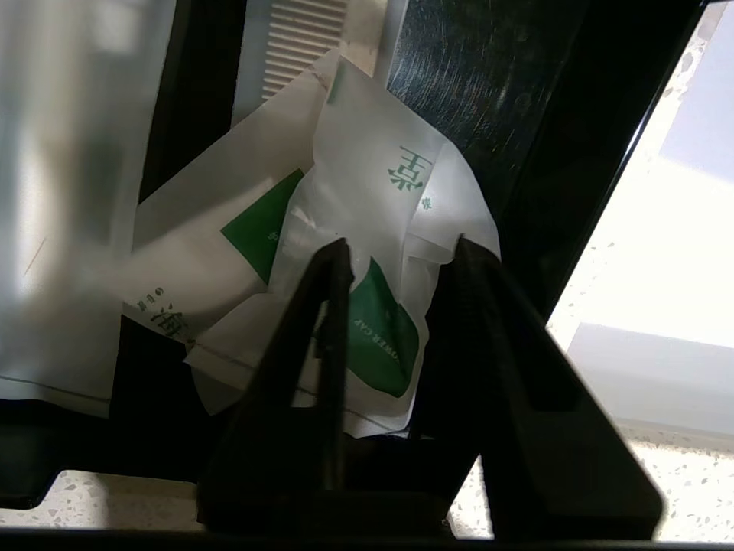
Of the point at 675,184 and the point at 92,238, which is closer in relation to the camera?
the point at 92,238

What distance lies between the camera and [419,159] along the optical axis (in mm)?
131

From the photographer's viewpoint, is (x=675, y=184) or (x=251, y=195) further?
(x=675, y=184)

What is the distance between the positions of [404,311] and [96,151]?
9.1 centimetres

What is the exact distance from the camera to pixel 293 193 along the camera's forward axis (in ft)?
0.439

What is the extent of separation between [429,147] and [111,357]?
113 millimetres

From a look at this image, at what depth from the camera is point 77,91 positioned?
0.396 ft

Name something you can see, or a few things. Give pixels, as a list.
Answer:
- white sachet (363,307)

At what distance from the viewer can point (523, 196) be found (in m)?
0.153

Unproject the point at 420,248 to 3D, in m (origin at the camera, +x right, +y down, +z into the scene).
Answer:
(0.014, -0.007, 0.135)

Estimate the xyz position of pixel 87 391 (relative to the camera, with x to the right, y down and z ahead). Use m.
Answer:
(-0.088, 0.036, 0.155)

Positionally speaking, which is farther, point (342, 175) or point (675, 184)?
point (675, 184)

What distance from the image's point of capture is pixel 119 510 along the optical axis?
7.55 inches

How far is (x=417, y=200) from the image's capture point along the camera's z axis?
0.132m

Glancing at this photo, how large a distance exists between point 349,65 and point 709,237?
34.0 centimetres

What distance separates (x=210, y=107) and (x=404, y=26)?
58 millimetres

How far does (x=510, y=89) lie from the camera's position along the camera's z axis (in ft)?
0.476

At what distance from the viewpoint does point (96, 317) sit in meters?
0.145
